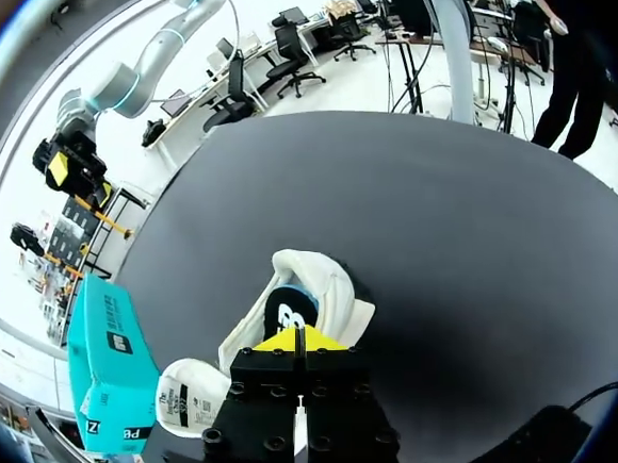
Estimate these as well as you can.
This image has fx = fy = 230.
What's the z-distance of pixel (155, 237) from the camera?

56.6 centimetres

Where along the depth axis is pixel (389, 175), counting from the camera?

32.1 centimetres

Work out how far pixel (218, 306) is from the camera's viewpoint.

33.0 centimetres

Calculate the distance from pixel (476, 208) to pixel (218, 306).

40.9 centimetres

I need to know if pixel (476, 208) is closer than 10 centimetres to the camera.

nope

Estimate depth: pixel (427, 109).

145.4 centimetres

